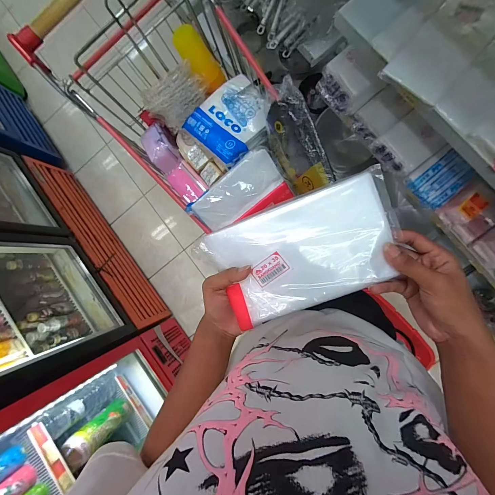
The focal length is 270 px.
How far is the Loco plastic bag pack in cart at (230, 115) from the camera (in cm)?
65.8
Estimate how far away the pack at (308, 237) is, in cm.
32.5
